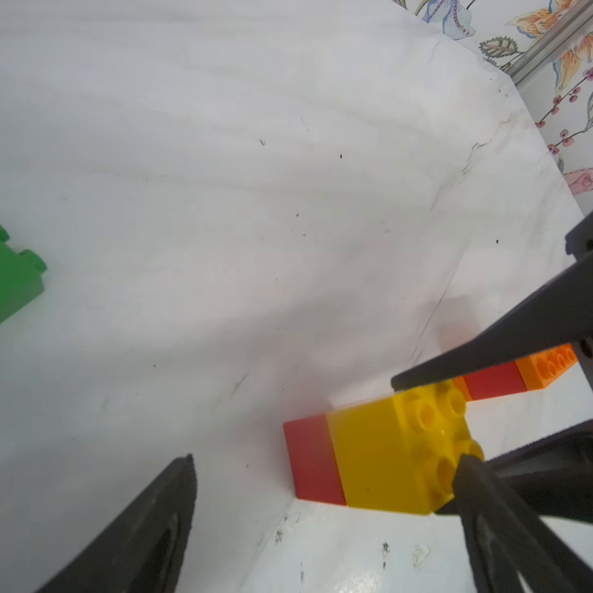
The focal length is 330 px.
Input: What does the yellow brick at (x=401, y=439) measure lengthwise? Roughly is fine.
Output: About 2 inches.
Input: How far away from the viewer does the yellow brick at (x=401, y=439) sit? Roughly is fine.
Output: Estimated at 4 inches.
